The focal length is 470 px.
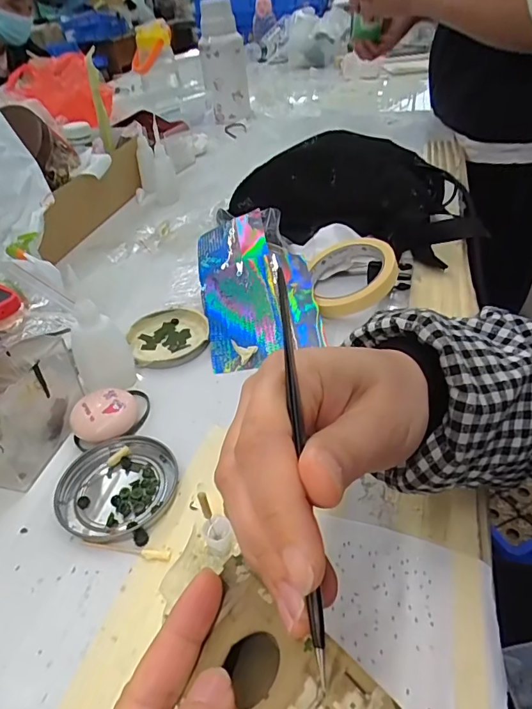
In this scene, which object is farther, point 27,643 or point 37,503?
point 37,503

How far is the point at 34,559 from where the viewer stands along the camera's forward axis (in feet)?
0.94

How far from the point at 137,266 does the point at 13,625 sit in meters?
0.40

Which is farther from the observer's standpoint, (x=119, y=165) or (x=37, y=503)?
(x=119, y=165)

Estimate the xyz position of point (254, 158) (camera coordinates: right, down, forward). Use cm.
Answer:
(-2.8, -46.7, 112.2)

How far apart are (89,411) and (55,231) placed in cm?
42.6

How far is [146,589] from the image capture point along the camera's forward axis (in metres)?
0.27

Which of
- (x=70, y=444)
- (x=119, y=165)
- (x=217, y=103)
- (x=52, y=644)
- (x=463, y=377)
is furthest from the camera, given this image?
(x=217, y=103)

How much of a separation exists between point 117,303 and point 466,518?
0.41 m

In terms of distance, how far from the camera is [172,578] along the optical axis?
233 millimetres

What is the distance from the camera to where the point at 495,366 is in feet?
0.78

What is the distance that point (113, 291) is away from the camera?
54.3 cm

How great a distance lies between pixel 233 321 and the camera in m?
0.44

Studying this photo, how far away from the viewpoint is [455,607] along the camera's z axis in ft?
0.82

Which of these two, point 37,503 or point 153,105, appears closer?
point 37,503

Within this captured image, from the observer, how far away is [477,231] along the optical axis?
0.49 metres

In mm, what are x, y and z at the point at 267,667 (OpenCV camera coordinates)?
(1, 109, 164)

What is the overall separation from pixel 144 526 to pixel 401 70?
1.62 meters

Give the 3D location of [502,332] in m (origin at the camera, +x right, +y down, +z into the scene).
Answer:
(0.137, -0.013, 0.272)

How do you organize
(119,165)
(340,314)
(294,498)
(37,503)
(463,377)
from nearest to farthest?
(294,498) → (463,377) → (37,503) → (340,314) → (119,165)

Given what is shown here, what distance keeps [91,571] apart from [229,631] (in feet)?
0.47

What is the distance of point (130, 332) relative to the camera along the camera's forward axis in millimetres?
451

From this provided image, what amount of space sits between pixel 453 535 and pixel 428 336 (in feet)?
0.43
